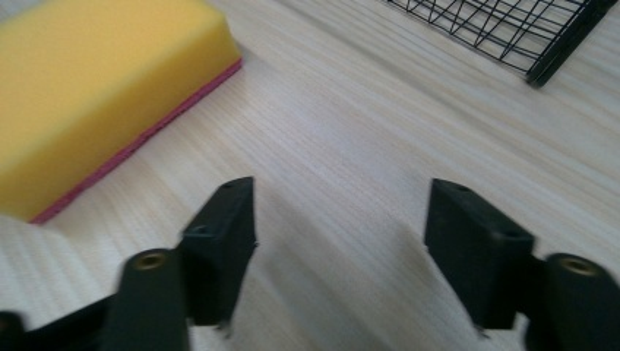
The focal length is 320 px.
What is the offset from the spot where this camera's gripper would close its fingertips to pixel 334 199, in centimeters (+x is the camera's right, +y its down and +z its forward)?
(0.1, 0.3, 1.3)

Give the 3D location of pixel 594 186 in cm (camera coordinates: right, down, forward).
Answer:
(11.1, 0.4, 12.3)

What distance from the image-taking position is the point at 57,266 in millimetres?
117

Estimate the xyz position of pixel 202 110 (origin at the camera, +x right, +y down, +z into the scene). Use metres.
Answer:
(-0.049, -0.030, 0.146)

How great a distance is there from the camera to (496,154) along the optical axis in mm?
131

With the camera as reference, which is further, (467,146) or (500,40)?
(500,40)

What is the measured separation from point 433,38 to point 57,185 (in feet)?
0.58

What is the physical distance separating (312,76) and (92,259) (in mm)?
119

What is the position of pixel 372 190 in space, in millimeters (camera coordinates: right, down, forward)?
(25, 6, 126)

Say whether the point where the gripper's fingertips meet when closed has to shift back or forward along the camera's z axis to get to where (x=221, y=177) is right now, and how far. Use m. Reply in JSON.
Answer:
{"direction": "forward", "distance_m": 0.019}

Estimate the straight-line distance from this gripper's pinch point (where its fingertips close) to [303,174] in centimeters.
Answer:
2.2

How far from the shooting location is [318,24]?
168 mm

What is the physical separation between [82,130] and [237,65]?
7.2 centimetres

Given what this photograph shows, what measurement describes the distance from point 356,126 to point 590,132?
9.9 centimetres

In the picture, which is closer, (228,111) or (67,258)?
(67,258)

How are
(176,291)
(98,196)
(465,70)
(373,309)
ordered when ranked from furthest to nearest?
(465,70) → (98,196) → (373,309) → (176,291)

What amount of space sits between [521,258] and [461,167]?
7.1cm

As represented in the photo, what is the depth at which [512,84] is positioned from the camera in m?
0.15

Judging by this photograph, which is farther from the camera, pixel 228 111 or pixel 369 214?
pixel 228 111

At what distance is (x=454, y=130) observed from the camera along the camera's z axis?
13.6 centimetres

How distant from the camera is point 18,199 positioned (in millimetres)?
108

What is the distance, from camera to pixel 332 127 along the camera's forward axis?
0.14 meters

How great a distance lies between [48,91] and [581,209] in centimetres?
20.3

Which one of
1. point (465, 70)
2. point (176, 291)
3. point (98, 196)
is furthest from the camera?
point (465, 70)

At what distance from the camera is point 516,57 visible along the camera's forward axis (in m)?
0.15

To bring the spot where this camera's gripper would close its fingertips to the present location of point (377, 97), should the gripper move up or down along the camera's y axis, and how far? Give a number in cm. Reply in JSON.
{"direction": "up", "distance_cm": 4.2}

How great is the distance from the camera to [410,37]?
0.16m
